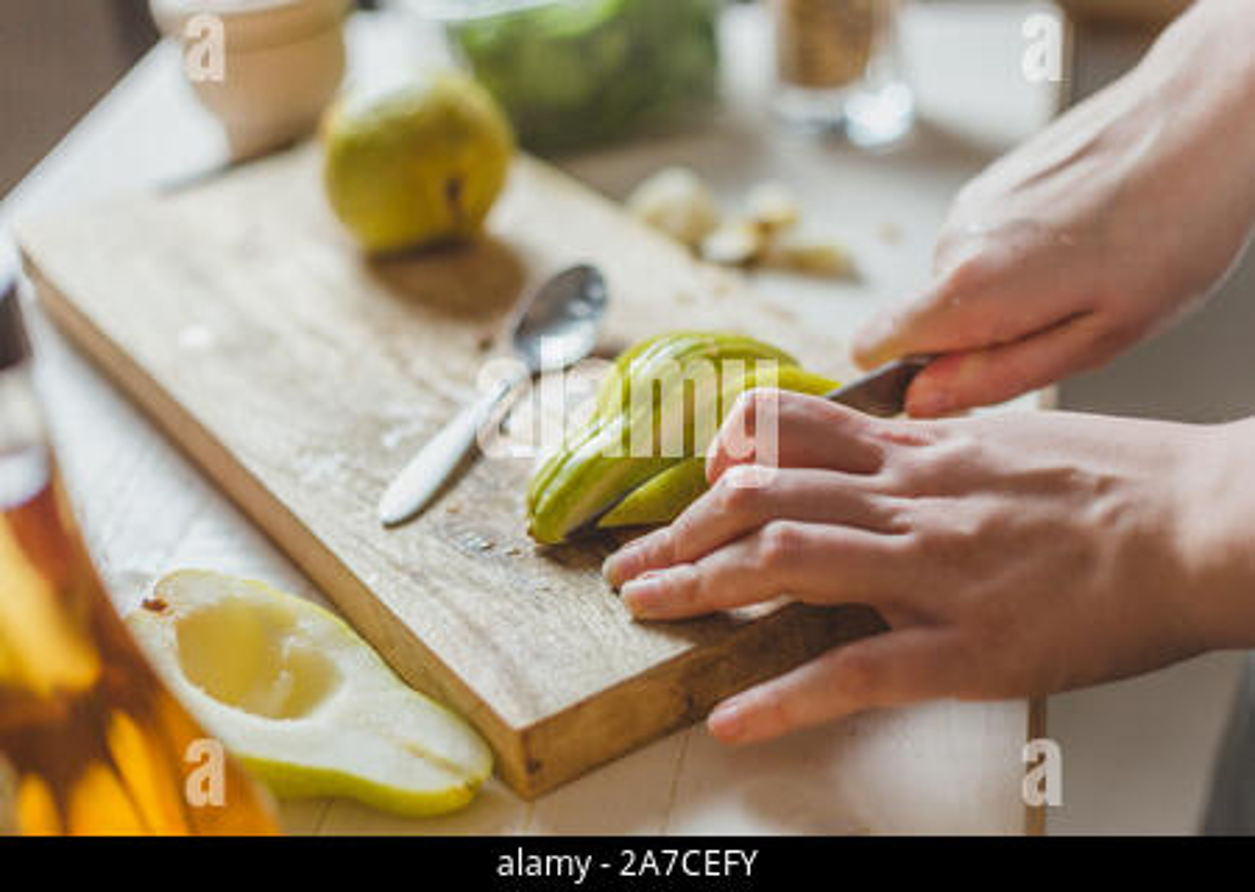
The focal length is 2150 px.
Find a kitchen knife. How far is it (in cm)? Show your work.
Pixel: (882, 388)
Endpoints: (843, 405), (930, 360)
Apparent size = √((930 - 843)² + (405 - 360)²) = 98 px
True size ≈ 2.7 cm
Distance = focal length × true size / apparent size = 2150 × 2.7 / 98 = 59.2 cm
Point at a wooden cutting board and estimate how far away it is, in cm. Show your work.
Pixel: (372, 391)
Endpoints: (96, 207), (748, 684)
Apparent size = √((748 - 96)² + (684 - 207)²) = 808 px
True size ≈ 24.4 cm
Distance = focal length × true size / apparent size = 2150 × 24.4 / 808 = 64.9 cm
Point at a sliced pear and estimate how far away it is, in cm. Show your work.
Pixel: (305, 698)
Endpoints: (143, 603), (472, 795)
Apparent size = √((472 - 143)² + (795 - 603)²) = 381 px
True size ≈ 9.4 cm
Distance = focal length × true size / apparent size = 2150 × 9.4 / 381 = 53.0 cm
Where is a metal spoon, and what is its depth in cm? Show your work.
Pixel: (536, 349)
Endpoints: (383, 522), (601, 274)
Apparent size = √((601 - 383)² + (522 - 274)²) = 330 px
True size ≈ 10.2 cm
Distance = focal length × true size / apparent size = 2150 × 10.2 / 330 = 66.5 cm
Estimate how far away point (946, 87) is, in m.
0.87
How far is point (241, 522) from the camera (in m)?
0.62
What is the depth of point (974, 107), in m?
0.85
